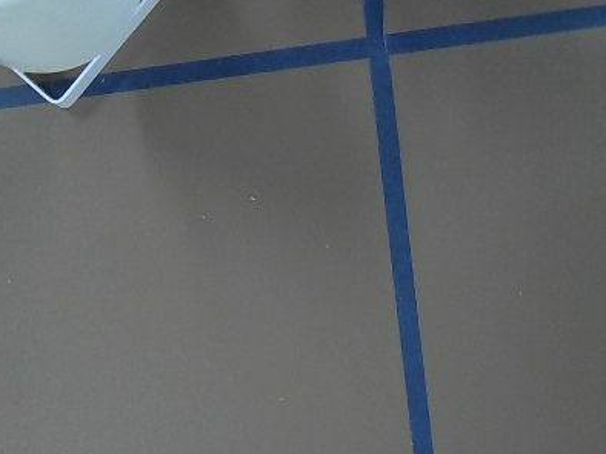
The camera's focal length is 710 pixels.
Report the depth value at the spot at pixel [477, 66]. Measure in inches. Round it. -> 14
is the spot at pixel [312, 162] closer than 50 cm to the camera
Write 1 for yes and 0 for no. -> 1
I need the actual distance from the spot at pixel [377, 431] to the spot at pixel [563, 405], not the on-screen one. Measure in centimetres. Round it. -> 9
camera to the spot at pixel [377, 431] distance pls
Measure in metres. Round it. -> 0.36
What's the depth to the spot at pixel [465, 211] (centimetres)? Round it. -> 37
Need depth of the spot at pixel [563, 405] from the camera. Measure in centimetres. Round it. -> 37
